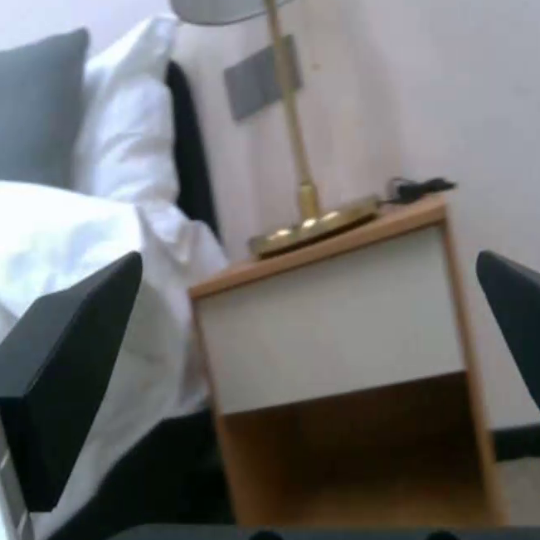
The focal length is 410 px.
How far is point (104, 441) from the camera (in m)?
0.478
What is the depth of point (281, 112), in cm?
90.8
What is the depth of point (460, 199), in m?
0.800
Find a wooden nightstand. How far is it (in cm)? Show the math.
Position in the image: (338, 341)
Opposite edges: (213, 407), (474, 358)
Apparent span = √((474 − 213)² + (407 − 358)²) = 266 px
Physical span ≈ 39.1 cm
Distance from the camera = focal length × physical span / apparent span = 410 × 39.1 / 266 = 60.3 cm
